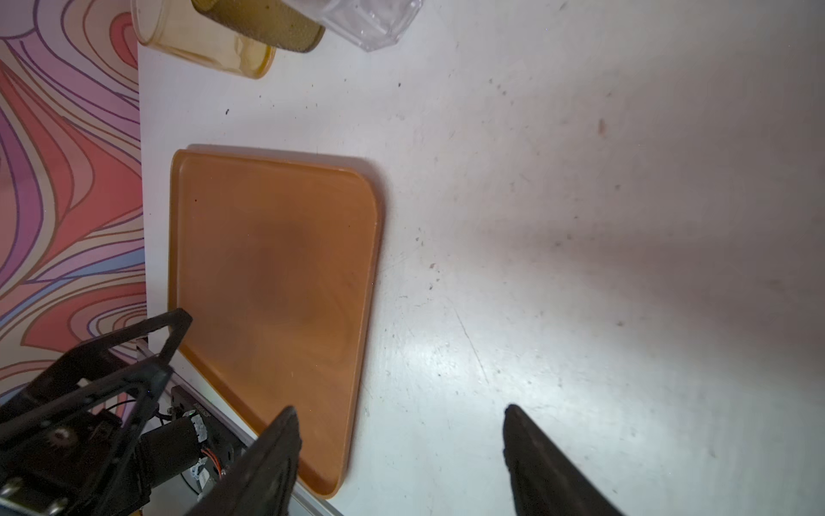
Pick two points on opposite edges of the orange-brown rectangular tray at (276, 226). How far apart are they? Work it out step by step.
Actual size ≈ 27.4 cm
Edge pixels: (247, 423), (280, 161)
Apparent size = sqrt((280 - 247)^2 + (423 - 161)^2) = 264 px
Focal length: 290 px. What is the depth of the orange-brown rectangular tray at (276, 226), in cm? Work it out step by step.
Depth = focal length * actual size / apparent size = 290 * 27.4 / 264 = 30.1 cm
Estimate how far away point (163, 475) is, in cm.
35.9
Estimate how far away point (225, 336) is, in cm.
36.2
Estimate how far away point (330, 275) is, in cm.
24.6
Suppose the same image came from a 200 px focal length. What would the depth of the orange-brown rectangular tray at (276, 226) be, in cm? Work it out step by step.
Depth = focal length * actual size / apparent size = 200 * 27.4 / 264 = 20.8 cm
